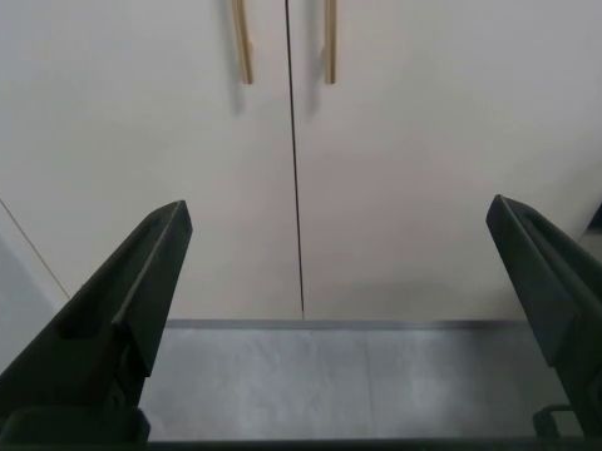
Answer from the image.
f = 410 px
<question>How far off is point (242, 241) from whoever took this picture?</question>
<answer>around 53.7 cm</answer>
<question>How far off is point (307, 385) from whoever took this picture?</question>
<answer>around 69.9 cm</answer>
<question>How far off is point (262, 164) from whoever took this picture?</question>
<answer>around 45.4 cm</answer>
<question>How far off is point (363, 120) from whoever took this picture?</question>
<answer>around 41.5 cm</answer>
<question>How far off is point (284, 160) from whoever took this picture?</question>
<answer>around 45.0 cm</answer>
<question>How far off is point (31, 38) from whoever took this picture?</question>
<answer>around 37.1 cm</answer>
